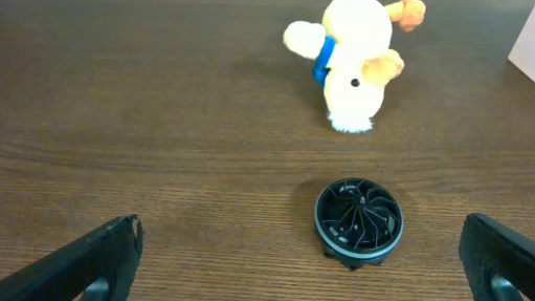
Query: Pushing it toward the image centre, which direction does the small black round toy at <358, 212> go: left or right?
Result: left
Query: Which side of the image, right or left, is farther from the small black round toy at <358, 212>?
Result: left
